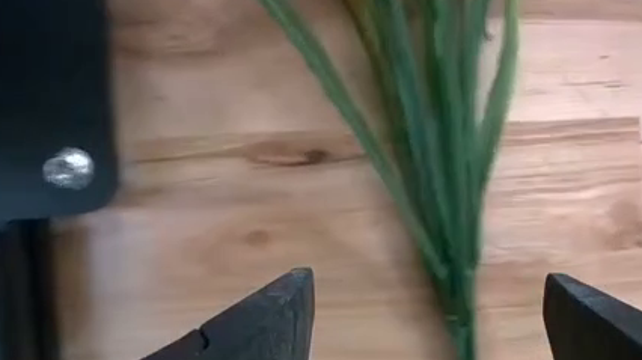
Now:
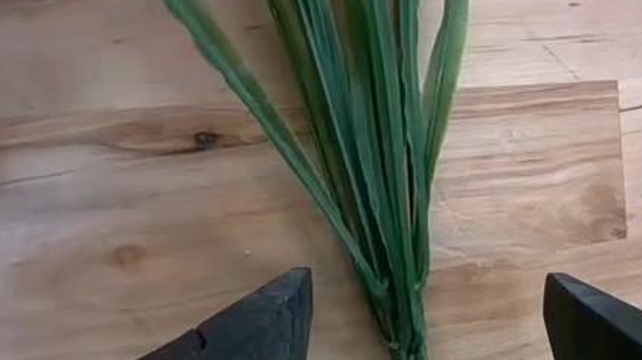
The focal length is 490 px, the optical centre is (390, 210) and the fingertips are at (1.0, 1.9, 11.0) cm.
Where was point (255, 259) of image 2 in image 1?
[350, 245]
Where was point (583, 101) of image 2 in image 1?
[610, 134]
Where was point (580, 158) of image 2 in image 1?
[607, 180]
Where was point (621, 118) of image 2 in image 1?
out of view
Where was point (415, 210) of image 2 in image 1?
[471, 214]
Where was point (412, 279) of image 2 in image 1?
[467, 268]
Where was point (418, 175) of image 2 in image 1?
[474, 187]
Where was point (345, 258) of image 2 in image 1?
[415, 248]
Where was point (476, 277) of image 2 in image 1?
[519, 272]
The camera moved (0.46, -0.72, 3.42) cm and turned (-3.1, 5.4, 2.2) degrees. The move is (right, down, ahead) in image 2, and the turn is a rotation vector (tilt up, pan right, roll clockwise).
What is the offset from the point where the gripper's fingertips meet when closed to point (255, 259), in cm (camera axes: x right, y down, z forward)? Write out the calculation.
In image 1: (350, 245)
Lens distortion: small
Without the rotation = (350, 245) rotated by (3.1, -5.4, -2.2) degrees = (304, 221)
Parallax in x = 304 - 255 = 49 px
Pixels from centre = 304 - 390 = -86 px
Depth = (focal length * move right - pixels from centre * move ahead) / parallax = (490 * 0.46 - (-86) * 3.42) / 49 = (225.4 - (-294.12)) / 49 = 519.52 / 49 = 10.6 cm
Right of the camera = (x - centre x) * depth / focal length = (255 - 390) * 10.6 / 490 = -2.9 cm
Down from the camera = (y - centre y) * depth / focal length = (259 - 210) * 10.6 / 490 = 1.1 cm
From the fingertips = (right, down, depth) - fingertips = (-2.9, 1.1, 10.6) - (1.0, 1.9, 11.0) = (-3.9, -0.8, -0.4) cm
Between the fingers? maybe
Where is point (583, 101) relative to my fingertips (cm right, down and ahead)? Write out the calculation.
In image 1: (610, 134)
Lens distortion: small
Without the rotation = (610, 134) rotated by (3.1, -5.4, -2.2) degrees = (555, 103)
Parallax in x = 555 - 583 = -28 px
Pixels from centre = 555 - 390 = 165 px
Depth = (focal length * move right - pixels from centre * move ahead) / parallax = (490 * 0.46 - 165 * 3.42) / (-28) = (225.4 - 564.3) / (-28) = -338.9 / (-28) = 12.1 cm
Right of the camera = (x - centre x) * depth / focal length = (583 - 390) * 12.1 / 490 = 4.8 cm
Down from the camera = (y - centre y) * depth / focal length = (101 - 210) * 12.1 / 490 = -2.7 cm
From the fingertips = (right, down, depth) - fingertips = (4.8, -2.7, 12.1) - (1.0, 1.9, 11.0) = (3.8, -4.6, 1.1) cm
Between the fingers? no
